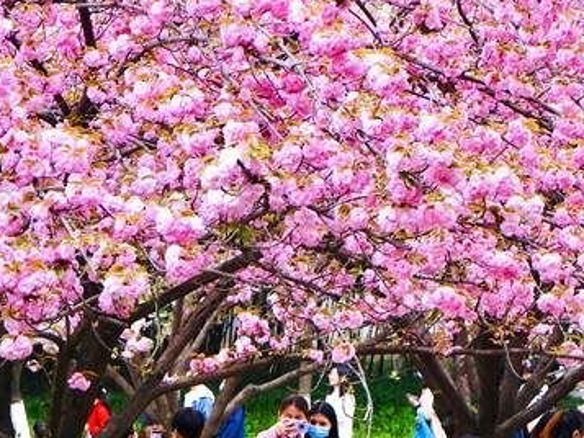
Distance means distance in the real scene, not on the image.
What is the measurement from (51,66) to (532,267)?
276cm

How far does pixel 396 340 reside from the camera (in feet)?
52.9

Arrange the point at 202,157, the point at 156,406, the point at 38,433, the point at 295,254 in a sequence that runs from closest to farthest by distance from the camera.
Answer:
the point at 202,157 < the point at 295,254 < the point at 156,406 < the point at 38,433

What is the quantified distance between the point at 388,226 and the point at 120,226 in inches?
44.7

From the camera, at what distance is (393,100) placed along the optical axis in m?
12.2

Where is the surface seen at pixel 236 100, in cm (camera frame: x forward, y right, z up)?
(1191, -24, 52)

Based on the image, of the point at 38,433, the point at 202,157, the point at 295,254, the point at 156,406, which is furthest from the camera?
the point at 38,433

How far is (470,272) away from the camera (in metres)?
13.3

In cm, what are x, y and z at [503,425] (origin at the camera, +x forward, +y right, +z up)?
(2071, 161, -158)

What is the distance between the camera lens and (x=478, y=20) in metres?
16.0

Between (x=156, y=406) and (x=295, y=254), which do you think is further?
(x=156, y=406)

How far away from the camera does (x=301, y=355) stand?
15807mm

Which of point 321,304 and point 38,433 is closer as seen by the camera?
point 321,304

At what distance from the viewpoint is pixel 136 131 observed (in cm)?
1289

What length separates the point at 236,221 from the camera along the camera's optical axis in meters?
11.6

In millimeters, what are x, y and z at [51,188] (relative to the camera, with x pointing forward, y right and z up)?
(11979, -1056, 133)

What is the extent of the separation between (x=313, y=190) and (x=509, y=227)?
2.33m

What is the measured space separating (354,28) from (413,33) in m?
4.13

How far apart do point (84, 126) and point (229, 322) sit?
28.2m

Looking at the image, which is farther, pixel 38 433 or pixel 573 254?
pixel 38 433

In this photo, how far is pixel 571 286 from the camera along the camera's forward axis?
13.7 metres

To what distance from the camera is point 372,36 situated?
14.3 metres

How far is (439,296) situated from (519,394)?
8.93 meters
